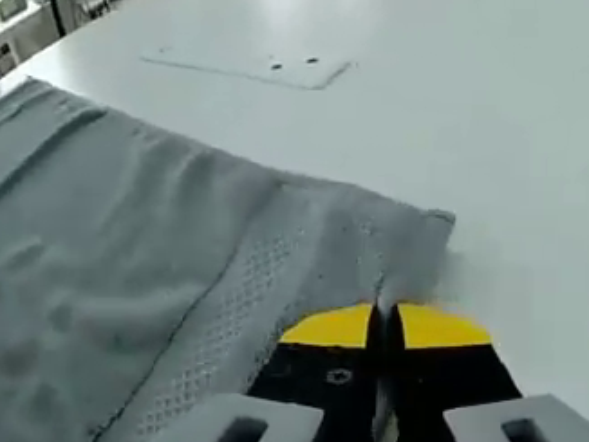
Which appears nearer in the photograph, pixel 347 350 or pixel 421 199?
pixel 347 350

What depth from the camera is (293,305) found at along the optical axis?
6.07 inches

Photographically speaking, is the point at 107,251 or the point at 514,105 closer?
the point at 107,251

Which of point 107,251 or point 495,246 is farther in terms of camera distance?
point 107,251

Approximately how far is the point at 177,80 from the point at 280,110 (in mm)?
150

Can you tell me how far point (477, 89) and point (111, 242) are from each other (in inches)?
10.92

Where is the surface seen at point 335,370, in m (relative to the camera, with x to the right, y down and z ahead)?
(0.008, 0.035, 0.085)

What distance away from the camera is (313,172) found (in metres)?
0.23

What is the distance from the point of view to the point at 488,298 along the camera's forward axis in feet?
0.50

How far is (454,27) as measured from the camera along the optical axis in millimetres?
339

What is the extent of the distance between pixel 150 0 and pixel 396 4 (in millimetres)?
599

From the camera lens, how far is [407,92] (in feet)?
0.89

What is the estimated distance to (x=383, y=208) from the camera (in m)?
0.17

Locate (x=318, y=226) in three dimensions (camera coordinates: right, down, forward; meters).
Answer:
(0.011, 0.002, 0.175)

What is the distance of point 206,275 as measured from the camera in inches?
7.00

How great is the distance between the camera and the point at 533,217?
172 millimetres

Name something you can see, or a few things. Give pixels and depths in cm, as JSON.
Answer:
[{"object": "towel", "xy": [103, 257], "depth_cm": 19.6}]
